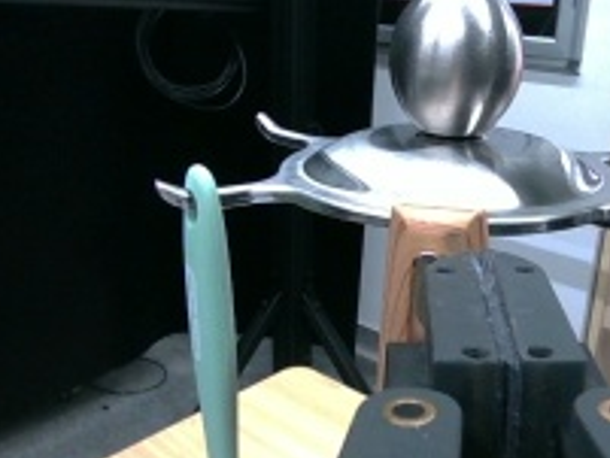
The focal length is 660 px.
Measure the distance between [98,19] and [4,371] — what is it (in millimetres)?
820

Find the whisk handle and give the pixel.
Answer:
(426,244)

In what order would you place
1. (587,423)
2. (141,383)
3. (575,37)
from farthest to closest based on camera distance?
1. (141,383)
2. (575,37)
3. (587,423)

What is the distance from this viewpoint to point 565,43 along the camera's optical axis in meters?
1.398

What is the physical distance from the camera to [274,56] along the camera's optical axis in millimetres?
1609

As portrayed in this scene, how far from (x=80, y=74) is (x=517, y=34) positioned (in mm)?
1514

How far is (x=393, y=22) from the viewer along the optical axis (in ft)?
5.720

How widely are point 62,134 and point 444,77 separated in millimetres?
1521

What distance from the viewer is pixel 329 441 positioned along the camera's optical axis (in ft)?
2.252

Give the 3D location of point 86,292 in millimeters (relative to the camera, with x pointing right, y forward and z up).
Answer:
(-519, 1721, -159)

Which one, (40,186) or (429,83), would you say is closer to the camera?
(429,83)

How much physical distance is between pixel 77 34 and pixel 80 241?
467 mm

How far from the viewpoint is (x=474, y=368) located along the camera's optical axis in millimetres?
76

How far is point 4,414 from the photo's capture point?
5.466ft

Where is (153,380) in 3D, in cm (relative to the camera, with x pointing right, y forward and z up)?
(-41.6, 194.8, -43.2)

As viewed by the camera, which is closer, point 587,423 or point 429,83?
point 587,423

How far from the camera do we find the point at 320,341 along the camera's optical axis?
5.753 ft

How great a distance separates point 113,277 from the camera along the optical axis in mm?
1763
